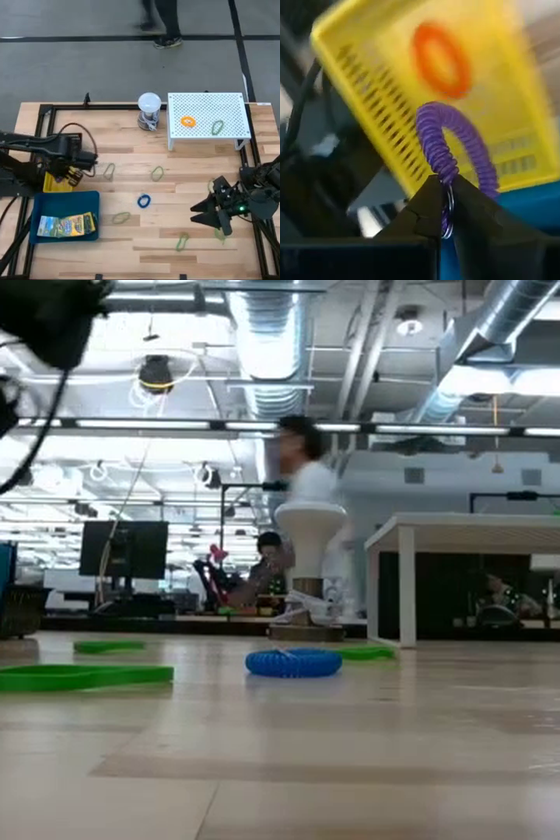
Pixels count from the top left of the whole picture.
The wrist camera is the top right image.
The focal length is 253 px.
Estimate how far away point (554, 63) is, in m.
0.178
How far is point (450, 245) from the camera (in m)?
0.250
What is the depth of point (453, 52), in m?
0.196
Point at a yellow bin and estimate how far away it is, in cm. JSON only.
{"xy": [375, 117], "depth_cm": 19.5}
